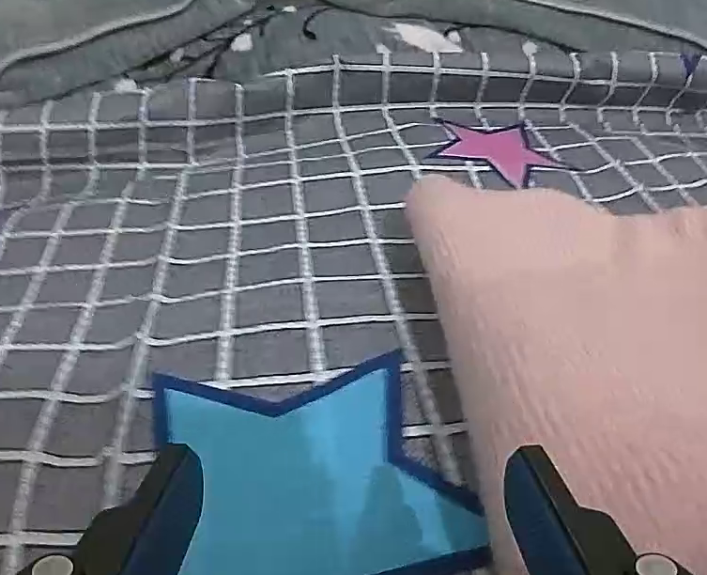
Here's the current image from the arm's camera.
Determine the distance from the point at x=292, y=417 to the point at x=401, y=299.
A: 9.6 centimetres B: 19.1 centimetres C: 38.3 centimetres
A
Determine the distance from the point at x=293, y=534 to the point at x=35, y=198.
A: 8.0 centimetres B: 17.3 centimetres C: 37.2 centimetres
C
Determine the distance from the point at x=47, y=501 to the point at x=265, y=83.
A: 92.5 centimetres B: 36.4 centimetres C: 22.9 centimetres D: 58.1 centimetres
B
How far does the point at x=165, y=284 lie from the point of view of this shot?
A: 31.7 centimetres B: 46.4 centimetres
A
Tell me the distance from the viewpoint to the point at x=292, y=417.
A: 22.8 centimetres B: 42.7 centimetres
A
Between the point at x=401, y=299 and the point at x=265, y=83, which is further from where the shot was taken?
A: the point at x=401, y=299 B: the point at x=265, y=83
B
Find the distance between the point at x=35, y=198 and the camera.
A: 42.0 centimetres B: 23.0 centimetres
A
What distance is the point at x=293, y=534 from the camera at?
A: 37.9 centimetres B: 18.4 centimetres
B
